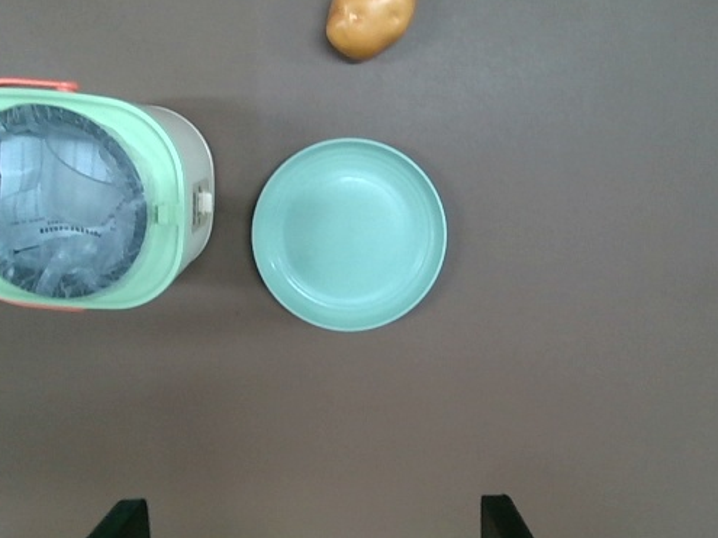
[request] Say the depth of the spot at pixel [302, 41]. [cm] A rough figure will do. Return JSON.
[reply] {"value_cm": 55}
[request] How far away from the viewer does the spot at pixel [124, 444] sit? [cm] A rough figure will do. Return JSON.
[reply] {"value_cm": 65}
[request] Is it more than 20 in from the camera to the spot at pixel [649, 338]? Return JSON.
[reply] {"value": true}
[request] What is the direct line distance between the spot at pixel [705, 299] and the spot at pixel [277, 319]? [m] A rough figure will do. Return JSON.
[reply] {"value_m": 0.47}
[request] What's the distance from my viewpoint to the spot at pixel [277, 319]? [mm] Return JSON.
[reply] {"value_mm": 615}
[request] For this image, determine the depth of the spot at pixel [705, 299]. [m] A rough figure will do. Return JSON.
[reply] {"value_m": 0.62}
